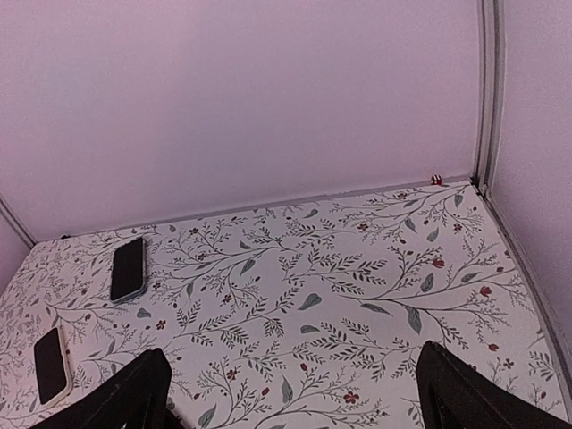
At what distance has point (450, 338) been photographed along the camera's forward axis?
0.280 m

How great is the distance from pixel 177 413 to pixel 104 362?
0.522ft

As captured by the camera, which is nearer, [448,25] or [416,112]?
[448,25]

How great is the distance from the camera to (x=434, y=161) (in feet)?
1.575

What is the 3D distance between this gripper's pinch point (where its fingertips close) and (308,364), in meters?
0.242

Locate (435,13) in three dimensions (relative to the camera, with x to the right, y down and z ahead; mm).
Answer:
(206, -277, 327)

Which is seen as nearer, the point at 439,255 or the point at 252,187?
the point at 439,255

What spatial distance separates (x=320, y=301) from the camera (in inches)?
14.39

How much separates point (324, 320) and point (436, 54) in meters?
0.398

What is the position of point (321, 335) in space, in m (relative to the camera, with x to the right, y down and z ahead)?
(0.039, 0.141, 0.329)

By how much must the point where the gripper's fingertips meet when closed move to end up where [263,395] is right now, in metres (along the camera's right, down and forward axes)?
(-0.028, 0.145, 0.195)

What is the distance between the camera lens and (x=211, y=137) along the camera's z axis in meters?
0.483

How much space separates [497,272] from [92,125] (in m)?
0.693

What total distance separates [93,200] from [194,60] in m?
0.410

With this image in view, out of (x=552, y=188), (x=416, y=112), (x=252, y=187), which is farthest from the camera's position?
(x=252, y=187)

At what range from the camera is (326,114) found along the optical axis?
44.6cm

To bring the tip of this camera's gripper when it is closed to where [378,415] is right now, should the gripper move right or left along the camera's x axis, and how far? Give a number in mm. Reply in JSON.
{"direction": "right", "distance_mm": 87}

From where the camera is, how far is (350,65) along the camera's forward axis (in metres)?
0.393

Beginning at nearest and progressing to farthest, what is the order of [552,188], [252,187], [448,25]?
1. [552,188]
2. [448,25]
3. [252,187]

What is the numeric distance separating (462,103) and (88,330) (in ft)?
2.343

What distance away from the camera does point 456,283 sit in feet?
1.076

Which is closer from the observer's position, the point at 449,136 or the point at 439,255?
the point at 439,255

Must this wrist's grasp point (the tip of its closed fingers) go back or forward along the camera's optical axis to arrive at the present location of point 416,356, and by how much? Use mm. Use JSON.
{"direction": "forward", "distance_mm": 186}

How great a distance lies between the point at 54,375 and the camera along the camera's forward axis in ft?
1.083

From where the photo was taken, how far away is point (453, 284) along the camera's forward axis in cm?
32.9

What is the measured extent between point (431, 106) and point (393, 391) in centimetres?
39.8

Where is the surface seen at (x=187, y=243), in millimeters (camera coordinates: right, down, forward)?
(-177, 54, 517)
